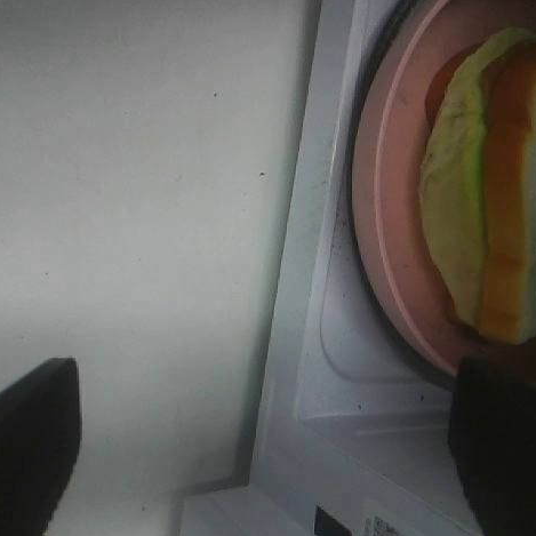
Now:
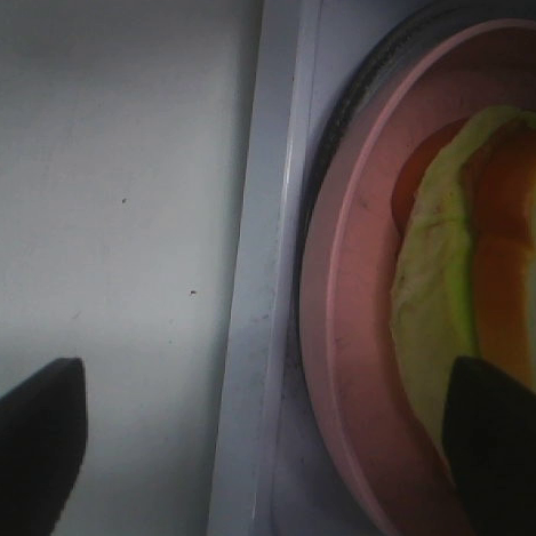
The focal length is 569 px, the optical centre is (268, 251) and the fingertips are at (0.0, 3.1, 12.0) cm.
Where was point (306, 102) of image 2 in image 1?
[364, 18]
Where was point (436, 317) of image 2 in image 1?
[454, 187]
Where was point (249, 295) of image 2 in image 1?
[310, 168]
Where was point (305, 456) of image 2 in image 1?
[347, 293]
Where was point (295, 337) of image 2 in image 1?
[344, 202]
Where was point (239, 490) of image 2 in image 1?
[298, 306]
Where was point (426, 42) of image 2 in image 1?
out of view
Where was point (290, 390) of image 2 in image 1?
[338, 242]
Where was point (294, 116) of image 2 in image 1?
[353, 29]
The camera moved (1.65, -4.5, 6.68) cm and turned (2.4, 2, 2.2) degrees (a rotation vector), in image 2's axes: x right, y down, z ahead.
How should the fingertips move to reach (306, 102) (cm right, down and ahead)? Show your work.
Match in image 1: (364, 18)
Lens distortion: small
Without the rotation = (364, 18) rotated by (-2.4, -2, -2.2) degrees = (334, 43)
Disparity in y = 43 - 102 = -59 px
Pixels from centre = 43 - 251 = -208 px
Depth = (focal length * move down - pixels from centre * move ahead) / disparity = (569 * (-4.5) - (-208) * 6.68) / (-59) = (-2560.5 - (-1389.44)) / (-59) = -1171.06 / (-59) = 19.8 cm
Right of the camera = (x - centre x) * depth / focal length = (306 - 268) * 19.8 / 569 = 1.3 cm
Down from the camera = (y - centre y) * depth / focal length = (102 - 251) * 19.8 / 569 = -5.2 cm
From the fingertips = (right, down, depth) - fingertips = (1.3, -5.2, 19.8) - (0.0, 3.1, 12.0) = (1.3, -8.3, 7.8) cm
Would closing now pinch that exact spot? no
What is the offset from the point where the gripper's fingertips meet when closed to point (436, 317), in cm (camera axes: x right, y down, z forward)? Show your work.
Match in image 1: (454, 187)
Lens distortion: small
Without the rotation = (454, 187) rotated by (-2.4, -2, -2.2) degrees = (429, 205)
Disparity in y = 205 - 317 = -112 px
Pixels from centre = 205 - 251 = -46 px
Depth = (focal length * move down - pixels from centre * move ahead) / disparity = (569 * (-4.5) - (-46) * 6.68) / (-112) = (-2560.5 - (-307.28)) / (-112) = -2253.22 / (-112) = 20.1 cm
Right of the camera = (x - centre x) * depth / focal length = (436 - 268) * 20.1 / 569 = 5.9 cm
Down from the camera = (y - centre y) * depth / focal length = (317 - 251) * 20.1 / 569 = 2.3 cm
From the fingertips = (right, down, depth) - fingertips = (5.9, 2.3, 20.1) - (0.0, 3.1, 12.0) = (5.9, -0.8, 8.1) cm
Would closing now pinch that exact spot? no
